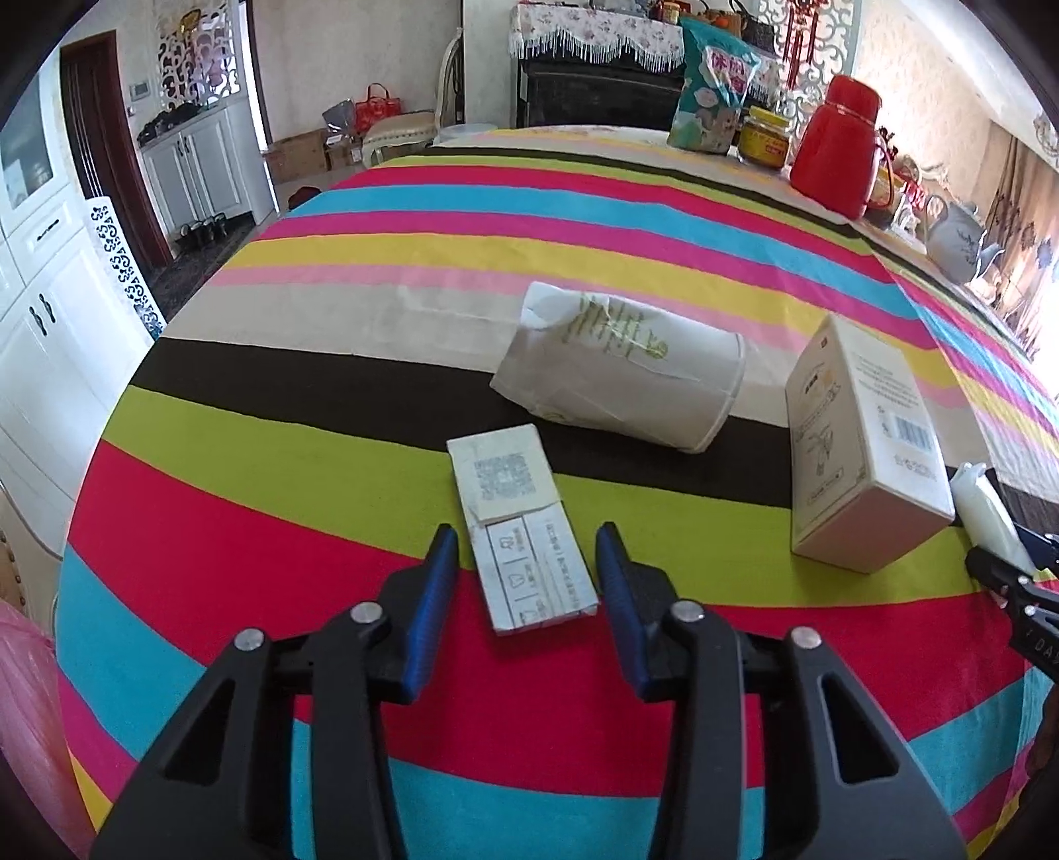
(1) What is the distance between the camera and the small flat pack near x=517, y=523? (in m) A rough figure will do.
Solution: 0.12
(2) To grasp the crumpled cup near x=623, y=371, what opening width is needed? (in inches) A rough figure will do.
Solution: 2
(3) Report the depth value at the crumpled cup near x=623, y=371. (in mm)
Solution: 137
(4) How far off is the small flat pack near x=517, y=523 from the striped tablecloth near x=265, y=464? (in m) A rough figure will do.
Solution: 0.11
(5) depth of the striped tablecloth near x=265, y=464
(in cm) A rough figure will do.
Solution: 15
